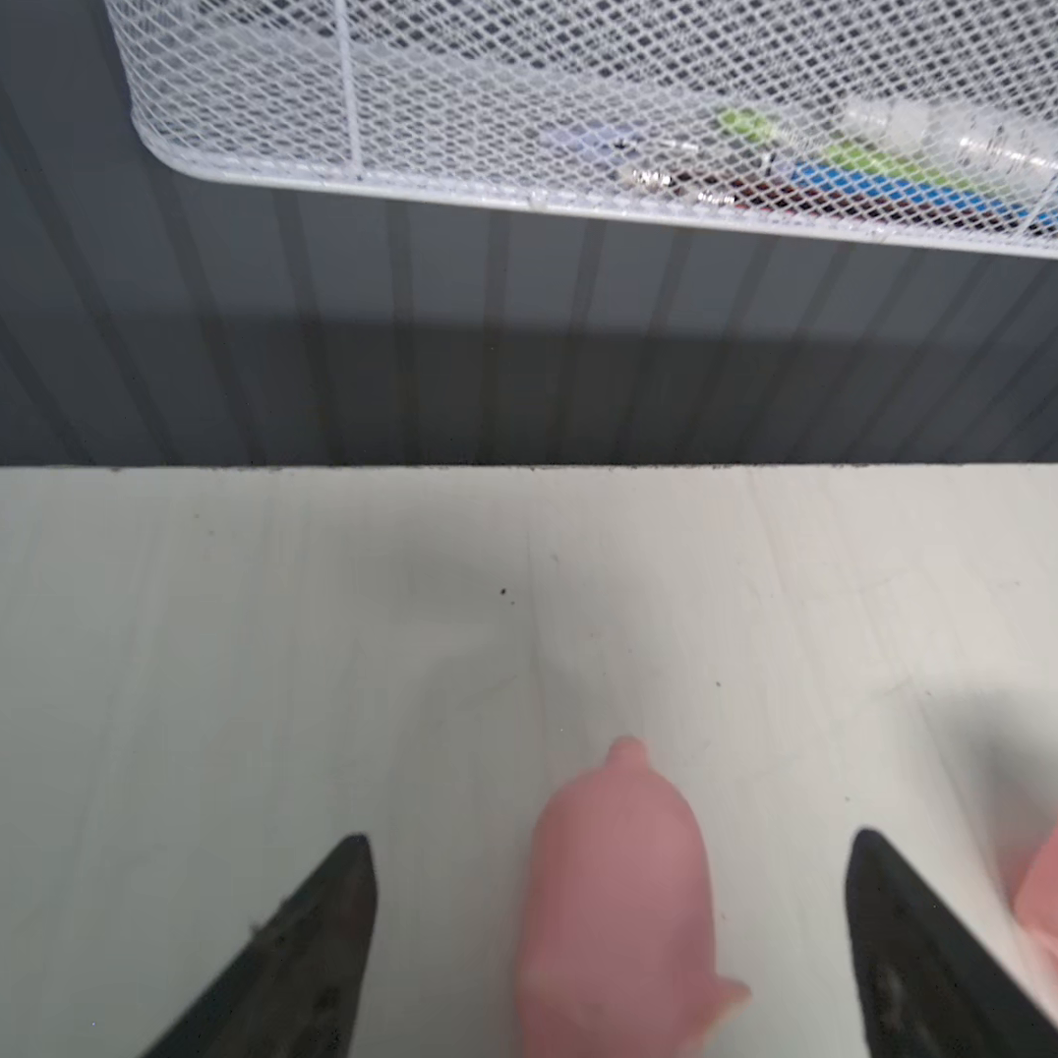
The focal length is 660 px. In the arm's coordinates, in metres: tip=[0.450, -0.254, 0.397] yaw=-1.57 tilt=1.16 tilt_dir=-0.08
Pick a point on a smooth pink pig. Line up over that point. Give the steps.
Smooth pink pig: at (615, 932)
Where the gripper would land: (597, 883)
Error right in the image ≈ 0.002 m
Error up in the image ≈ -0.006 m
Image right, in the arm's axes = (cos(yaw), sin(yaw)) = (cos(-1.57), sin(-1.57)) = (0.001, -1.000)
Image up, in the arm's axes = (-sin(yaw), cos(yaw)) = (1.000, 0.001)
Move = error right × image right + error up × image up = 0.002 × (0.001, -1.000) + (-0.006) × (1.000, 0.001) = (-0.006, -0.002) m
Goal = tip + move = (0.450, -0.254) + (-0.006, -0.002) = (0.444, -0.256) m
Length of the move = √((-0.006)² + (-0.002)²) = 0.006 m
Lined up already (within 0.02 m)? 0.006 < 0.02, so yes
